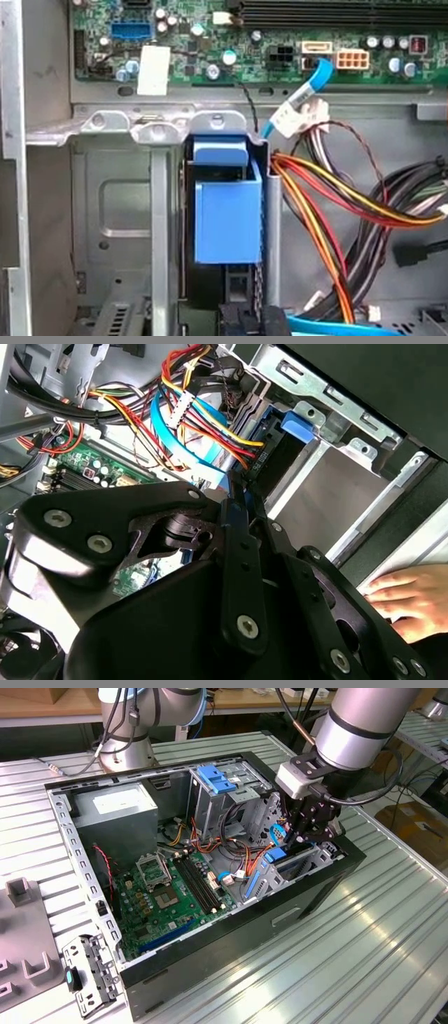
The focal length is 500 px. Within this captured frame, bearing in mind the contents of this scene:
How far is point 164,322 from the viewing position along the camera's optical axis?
167mm

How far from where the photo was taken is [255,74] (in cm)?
29.3

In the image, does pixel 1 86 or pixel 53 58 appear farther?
pixel 53 58

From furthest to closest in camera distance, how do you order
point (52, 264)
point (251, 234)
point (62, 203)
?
point (62, 203), point (52, 264), point (251, 234)

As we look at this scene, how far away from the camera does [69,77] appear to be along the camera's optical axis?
0.958 ft

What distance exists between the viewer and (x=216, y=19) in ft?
0.888

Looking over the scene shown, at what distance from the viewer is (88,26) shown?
0.929ft

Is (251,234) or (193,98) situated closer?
(251,234)

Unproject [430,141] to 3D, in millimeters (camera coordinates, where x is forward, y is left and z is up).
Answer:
(317, -131, 17)

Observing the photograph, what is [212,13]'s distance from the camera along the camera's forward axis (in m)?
0.285

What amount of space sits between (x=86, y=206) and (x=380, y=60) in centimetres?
19.9

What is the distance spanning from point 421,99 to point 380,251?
0.342ft

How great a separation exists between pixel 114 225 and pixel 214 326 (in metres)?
0.161

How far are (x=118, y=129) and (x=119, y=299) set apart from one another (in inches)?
7.56

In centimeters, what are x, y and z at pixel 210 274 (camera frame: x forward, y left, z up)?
(16.6, 0.4, -3.5)

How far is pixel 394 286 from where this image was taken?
33.5cm

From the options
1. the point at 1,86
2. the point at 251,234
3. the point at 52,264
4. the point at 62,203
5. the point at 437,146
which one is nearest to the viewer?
the point at 1,86

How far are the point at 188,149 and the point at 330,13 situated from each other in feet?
0.552

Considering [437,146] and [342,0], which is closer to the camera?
[342,0]

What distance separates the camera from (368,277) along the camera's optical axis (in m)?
0.261

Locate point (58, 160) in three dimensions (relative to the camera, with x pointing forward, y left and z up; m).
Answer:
(0.280, 0.092, 0.004)

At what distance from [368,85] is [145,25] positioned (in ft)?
0.453

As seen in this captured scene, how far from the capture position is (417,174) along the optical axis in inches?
10.72
